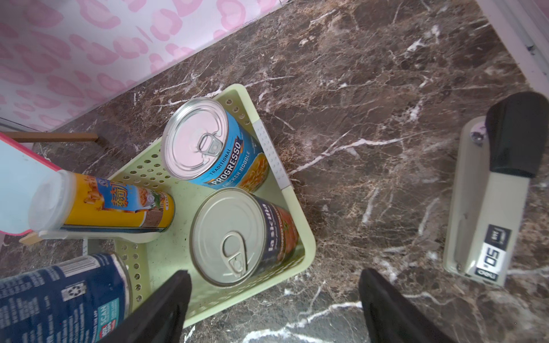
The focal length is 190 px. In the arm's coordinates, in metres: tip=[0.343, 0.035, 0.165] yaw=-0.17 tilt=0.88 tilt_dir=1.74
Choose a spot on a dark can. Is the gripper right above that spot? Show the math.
Dark can: at (244, 236)
Where the gripper would land: (305, 268)
Gap right in the picture ≈ -0.044 m
Gap up in the picture ≈ 0.023 m
Picture right, in the arm's axes = (cos(yaw), sin(yaw)) = (cos(-0.17), sin(-0.17)) = (0.986, -0.169)
Picture up, in the arm's axes = (-sin(yaw), cos(yaw)) = (0.169, 0.986)
Move = gap right · picture right + gap up · picture up = -0.044 · (0.986, -0.169) + 0.023 · (0.169, 0.986) = (-0.039, 0.030) m
New position = tip + move = (0.343, 0.035) + (-0.039, 0.030) = (0.304, 0.065) m
Distance to move = √((-0.039)² + 0.030²) = 0.049 m
Lined up (within 0.02 m)? 0.049 ≥ 0.02, so no
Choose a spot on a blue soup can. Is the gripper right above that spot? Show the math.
Blue soup can: at (212, 155)
Where the gripper would land: (305, 268)
Gap right in the picture ≈ -0.080 m
Gap up in the picture ≈ 0.093 m
Picture right, in the arm's axes = (cos(yaw), sin(yaw)) = (cos(-0.17), sin(-0.17)) = (0.986, -0.169)
Picture up, in the arm's axes = (-sin(yaw), cos(yaw)) = (0.169, 0.986)
Move = gap right · picture right + gap up · picture up = -0.080 · (0.986, -0.169) + 0.093 · (0.169, 0.986) = (-0.063, 0.105) m
New position = tip + move = (0.343, 0.035) + (-0.063, 0.105) = (0.280, 0.140) m
Distance to move = √((-0.063)² + 0.105²) = 0.122 m
Lined up (within 0.02 m)? 0.122 ≥ 0.02, so no
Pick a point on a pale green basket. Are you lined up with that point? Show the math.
Pale green basket: at (153, 260)
Where the gripper would land: (305, 268)
Gap right in the picture ≈ -0.276 m
Gap up in the picture ≈ -0.007 m, after correcting for the viewing angle (in raw pixels, the point is above the landing spot)
Picture right, in the arm's axes = (cos(yaw), sin(yaw)) = (cos(-0.17), sin(-0.17)) = (0.986, -0.169)
Picture up, in the arm's axes = (-sin(yaw), cos(yaw)) = (0.169, 0.986)
Move = gap right · picture right + gap up · picture up = -0.276 · (0.986, -0.169) + (-0.007) · (0.169, 0.986) = (-0.273, 0.040) m
New position = tip + move = (0.343, 0.035) + (-0.273, 0.040) = (0.070, 0.075) m
Distance to move = √((-0.273)² + 0.040²) = 0.276 m
Lined up (within 0.02 m)? 0.276 ≥ 0.02, so no
